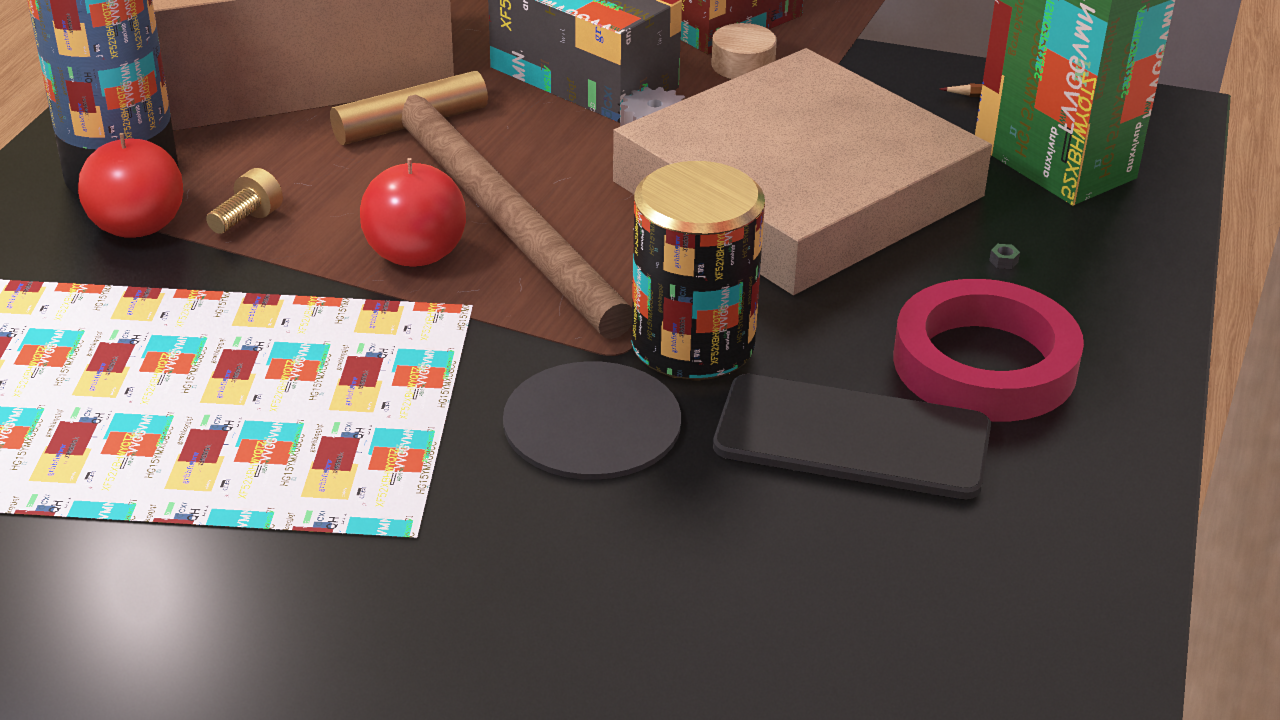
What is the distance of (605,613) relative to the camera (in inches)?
36.42

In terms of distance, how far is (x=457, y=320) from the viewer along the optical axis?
1119mm

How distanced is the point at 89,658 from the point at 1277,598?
0.662 meters

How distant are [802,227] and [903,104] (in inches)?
6.88

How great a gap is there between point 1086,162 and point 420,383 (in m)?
0.474

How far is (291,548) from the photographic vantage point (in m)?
0.958

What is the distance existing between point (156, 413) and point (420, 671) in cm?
25.6

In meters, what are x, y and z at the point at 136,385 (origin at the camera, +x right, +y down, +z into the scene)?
(-0.292, 0.015, 1.062)

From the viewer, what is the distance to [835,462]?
100.8cm

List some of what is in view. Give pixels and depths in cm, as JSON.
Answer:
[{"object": "bolt", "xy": [247, 200], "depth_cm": 118.5}]

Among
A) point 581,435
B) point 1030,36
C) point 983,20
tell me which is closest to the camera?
point 581,435

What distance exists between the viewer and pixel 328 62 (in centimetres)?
130.2

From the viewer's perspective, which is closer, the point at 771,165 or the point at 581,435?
the point at 581,435

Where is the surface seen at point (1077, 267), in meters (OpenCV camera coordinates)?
(0.281, -0.059, 1.178)

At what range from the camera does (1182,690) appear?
89.2cm

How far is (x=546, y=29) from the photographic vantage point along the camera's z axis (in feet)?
4.310

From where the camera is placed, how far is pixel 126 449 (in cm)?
101.7

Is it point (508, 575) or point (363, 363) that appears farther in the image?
point (363, 363)
